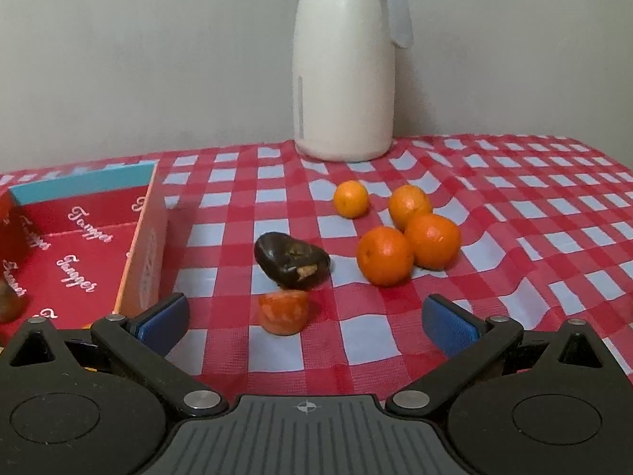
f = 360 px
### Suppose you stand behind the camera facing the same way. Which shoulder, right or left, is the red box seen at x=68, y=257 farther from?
Right.

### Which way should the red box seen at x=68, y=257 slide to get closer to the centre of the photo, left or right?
Right.

